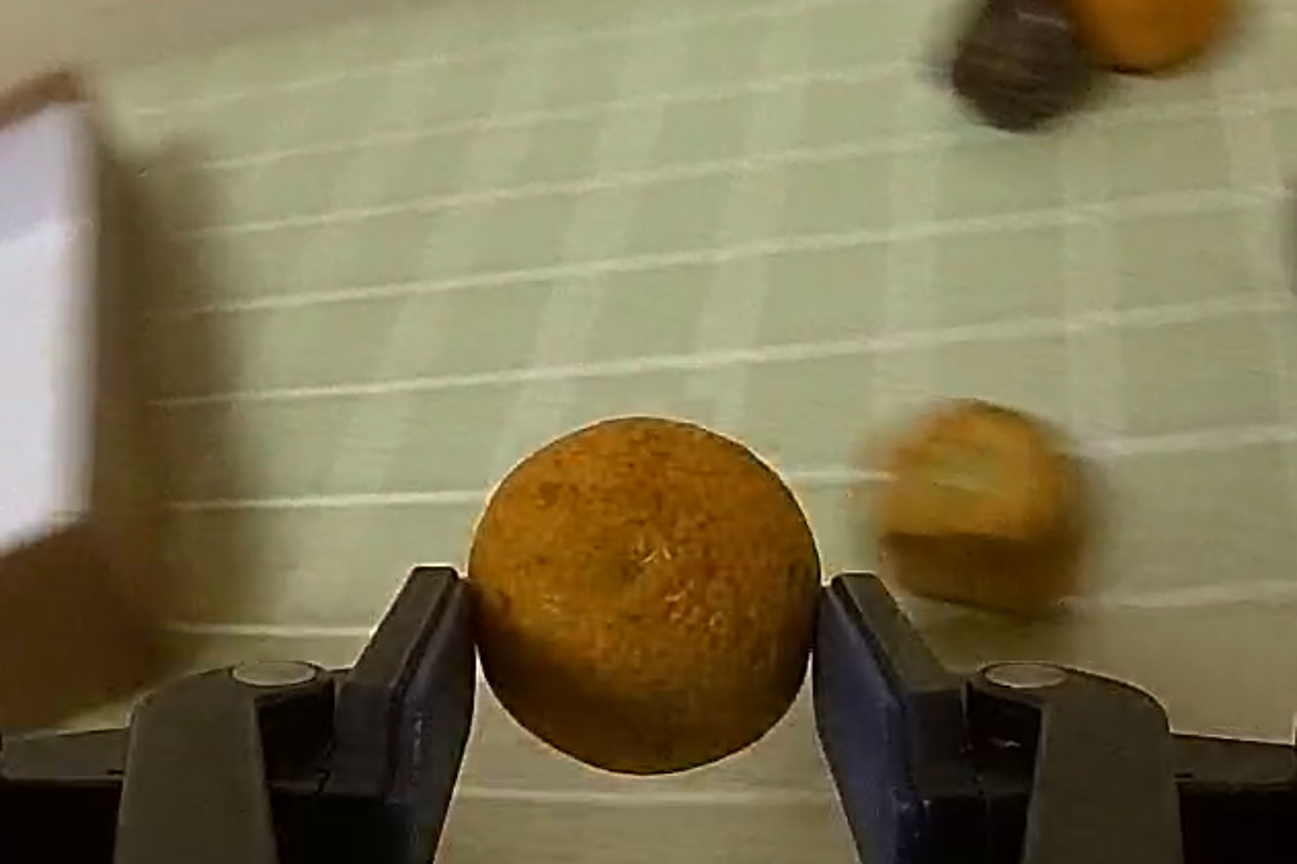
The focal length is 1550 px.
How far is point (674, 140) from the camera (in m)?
0.392
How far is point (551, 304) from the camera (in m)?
0.352
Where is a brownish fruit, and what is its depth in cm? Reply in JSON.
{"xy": [643, 567], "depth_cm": 13.3}
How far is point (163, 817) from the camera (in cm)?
7.8
